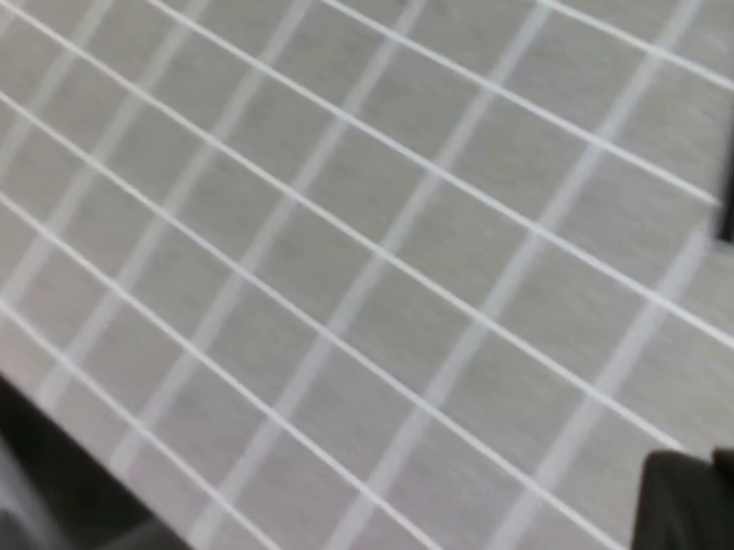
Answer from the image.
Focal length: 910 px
**what is distance of the point at (584,3) to the camera
Report lengths in m. Tell me briefly.**
The point at (584,3) sits 0.37 m from the camera.

**What's the depth to the point at (64,29)? Report lengths in m. Use a full sentence.**
The range from the camera to the point at (64,29) is 0.44 m.

**From where this photo was taken, how far away is the point at (53,368)? Report lengths in m. Use a full sentence.**
Seen from the camera, the point at (53,368) lies at a depth of 0.40 m.

**What's the camera depth reading for the point at (118,131)? Report lengths in m. Use a full sentence.**
The range from the camera to the point at (118,131) is 0.42 m.

**depth of the point at (537,20)
Report lengths in m. Use a full sentence.**
The z-distance from the camera to the point at (537,20) is 0.37 m.

**Tell me the distance between the camera and the point at (329,285). Report lengths in m. Use a full sentence.**
The z-distance from the camera to the point at (329,285) is 0.37 m.

**So how far away from us is the point at (30,119) in this picture? Report lengths in m. Use a full sentence.**
By my estimate, the point at (30,119) is 0.44 m from the camera.

